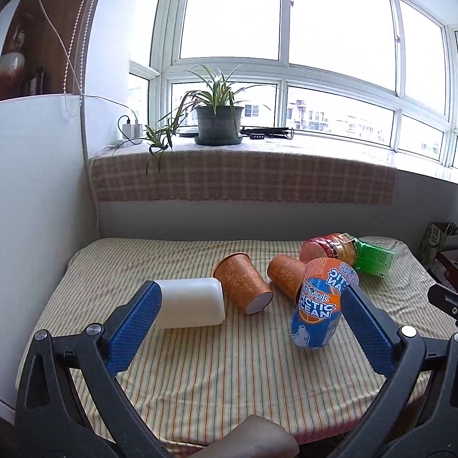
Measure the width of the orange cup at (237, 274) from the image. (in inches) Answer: 2.3
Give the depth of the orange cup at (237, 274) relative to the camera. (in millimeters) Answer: 321
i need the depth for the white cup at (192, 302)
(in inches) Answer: 10.3
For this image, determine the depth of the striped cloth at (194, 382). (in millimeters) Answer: 210
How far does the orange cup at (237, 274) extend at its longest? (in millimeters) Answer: 101
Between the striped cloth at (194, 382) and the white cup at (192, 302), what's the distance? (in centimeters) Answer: 10.8
